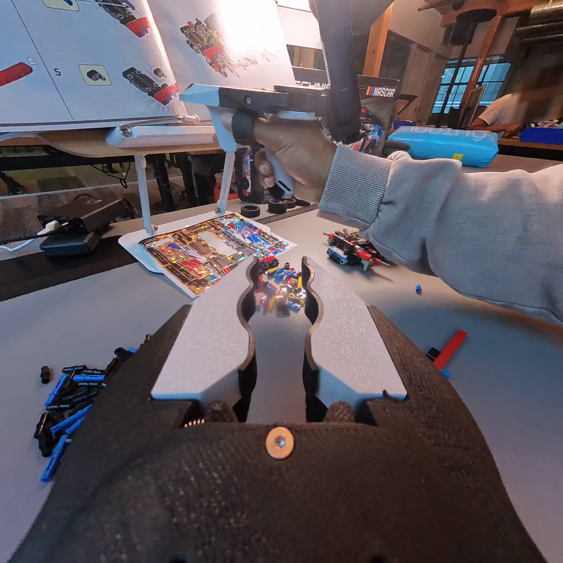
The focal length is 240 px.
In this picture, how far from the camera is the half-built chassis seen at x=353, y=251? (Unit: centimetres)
35.3
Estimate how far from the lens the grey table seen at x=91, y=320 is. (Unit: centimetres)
25.0
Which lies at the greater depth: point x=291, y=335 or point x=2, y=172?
point x=2, y=172
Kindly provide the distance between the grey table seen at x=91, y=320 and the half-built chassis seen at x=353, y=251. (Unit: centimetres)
33.6
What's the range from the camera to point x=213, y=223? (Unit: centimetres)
43.2
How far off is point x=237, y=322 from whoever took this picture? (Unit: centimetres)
8.6
